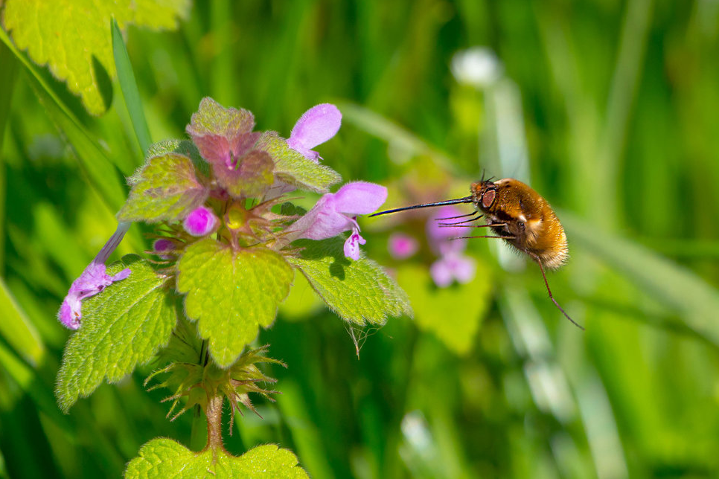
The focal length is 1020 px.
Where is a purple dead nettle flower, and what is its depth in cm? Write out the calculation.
Pixel: (91, 281)
Edges: (63, 323), (130, 224)
Span in the image = sqrt((130 - 63)**2 + (323 - 224)**2) = 120 px
Actual span ~ 1.2 cm
Depth = focal length * actual span / span in the image = 1020 * 1.2 / 120 = 10.2 cm
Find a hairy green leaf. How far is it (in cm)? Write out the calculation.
Pixel: (116, 332)
Edges: (60, 407), (158, 274)
Span in the image = sqrt((158 - 60)**2 + (407 - 274)**2) = 165 px
Actual span ~ 1.6 cm
Depth = focal length * actual span / span in the image = 1020 * 1.6 / 165 = 9.9 cm
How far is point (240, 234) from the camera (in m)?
0.101
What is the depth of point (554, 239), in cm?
14.2
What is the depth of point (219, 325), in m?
0.093
